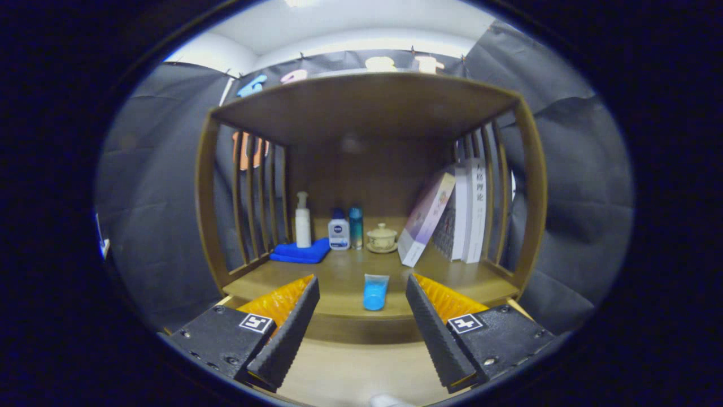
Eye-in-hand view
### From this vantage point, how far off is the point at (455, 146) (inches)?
18.8 inches.

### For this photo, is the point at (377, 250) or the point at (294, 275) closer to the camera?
The point at (294, 275).

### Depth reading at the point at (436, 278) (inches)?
11.9 inches.

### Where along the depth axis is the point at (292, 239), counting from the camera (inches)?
21.9 inches.

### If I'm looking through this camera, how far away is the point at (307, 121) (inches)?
13.6 inches.

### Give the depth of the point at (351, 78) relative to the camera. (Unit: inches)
7.9 inches.

